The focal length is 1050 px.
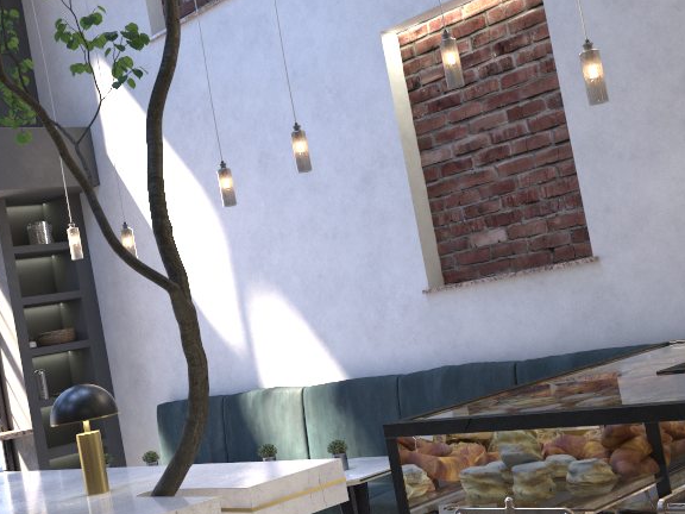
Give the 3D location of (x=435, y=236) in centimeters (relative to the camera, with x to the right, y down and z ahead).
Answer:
(57, -13, 647)

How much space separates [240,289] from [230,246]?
0.32 m

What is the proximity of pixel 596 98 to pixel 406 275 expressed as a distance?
7.74ft

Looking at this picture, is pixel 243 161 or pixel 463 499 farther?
pixel 243 161

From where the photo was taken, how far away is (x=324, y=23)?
22.2 feet

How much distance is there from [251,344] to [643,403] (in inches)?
232

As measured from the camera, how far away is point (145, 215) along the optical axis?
8.39 metres

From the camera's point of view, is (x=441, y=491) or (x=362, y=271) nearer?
(x=441, y=491)

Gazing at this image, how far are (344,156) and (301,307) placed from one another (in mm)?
1111

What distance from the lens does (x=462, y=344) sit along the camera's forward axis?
20.4ft

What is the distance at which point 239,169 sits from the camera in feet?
24.6

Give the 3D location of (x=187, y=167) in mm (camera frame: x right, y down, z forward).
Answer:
(-1173, -678, 7940)

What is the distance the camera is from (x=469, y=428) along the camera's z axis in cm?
208

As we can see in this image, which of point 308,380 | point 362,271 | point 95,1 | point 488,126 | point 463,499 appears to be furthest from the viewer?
point 95,1

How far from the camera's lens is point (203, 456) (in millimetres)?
7794

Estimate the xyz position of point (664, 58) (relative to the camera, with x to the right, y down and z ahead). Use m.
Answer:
(1.55, -0.96, 5.17)

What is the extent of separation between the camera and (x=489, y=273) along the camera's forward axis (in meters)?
6.21

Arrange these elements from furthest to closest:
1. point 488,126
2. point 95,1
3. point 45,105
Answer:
1. point 45,105
2. point 95,1
3. point 488,126

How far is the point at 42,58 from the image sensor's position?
9296 mm

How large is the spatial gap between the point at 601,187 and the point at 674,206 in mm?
416

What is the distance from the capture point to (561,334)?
5.72 meters

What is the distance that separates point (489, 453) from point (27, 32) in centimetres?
835
